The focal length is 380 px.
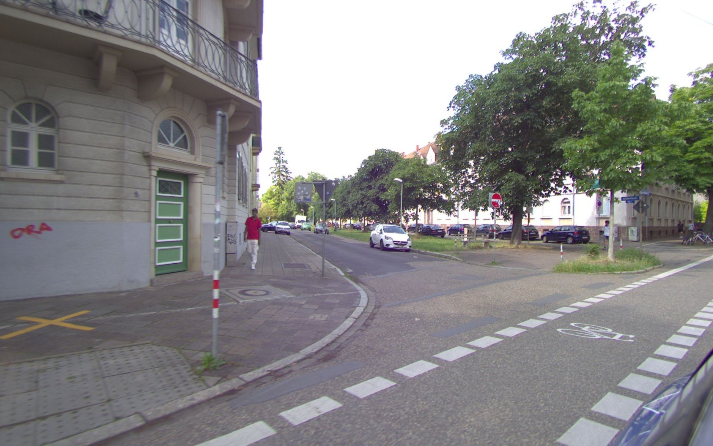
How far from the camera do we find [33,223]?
6510mm

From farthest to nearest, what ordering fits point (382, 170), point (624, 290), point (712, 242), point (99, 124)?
point (382, 170) > point (712, 242) > point (624, 290) > point (99, 124)

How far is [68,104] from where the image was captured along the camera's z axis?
682 cm

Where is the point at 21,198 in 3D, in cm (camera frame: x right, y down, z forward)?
(-578, -40, 643)

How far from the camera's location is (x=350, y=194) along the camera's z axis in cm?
4163

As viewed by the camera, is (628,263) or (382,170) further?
(382,170)

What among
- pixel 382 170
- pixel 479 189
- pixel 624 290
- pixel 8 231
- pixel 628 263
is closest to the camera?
pixel 8 231

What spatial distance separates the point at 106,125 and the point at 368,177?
34.8m

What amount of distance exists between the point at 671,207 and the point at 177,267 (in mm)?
46115

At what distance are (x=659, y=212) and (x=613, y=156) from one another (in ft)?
89.2

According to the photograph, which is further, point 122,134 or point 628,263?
point 628,263

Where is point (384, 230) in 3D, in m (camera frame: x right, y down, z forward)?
(1.60, 0.39, 21.75)

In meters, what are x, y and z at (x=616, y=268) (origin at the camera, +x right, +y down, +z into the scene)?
(8.58, 1.44, 12.52)

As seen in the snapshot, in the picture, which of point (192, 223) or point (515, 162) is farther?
point (515, 162)

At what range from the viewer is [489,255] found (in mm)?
17278

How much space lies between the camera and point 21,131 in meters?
7.06

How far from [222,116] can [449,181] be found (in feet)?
94.3

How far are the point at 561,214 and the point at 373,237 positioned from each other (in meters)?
21.8

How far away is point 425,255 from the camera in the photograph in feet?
57.8

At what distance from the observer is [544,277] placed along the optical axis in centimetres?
1058

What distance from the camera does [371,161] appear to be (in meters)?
38.8

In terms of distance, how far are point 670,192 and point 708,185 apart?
44.8ft

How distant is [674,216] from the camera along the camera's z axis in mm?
38851
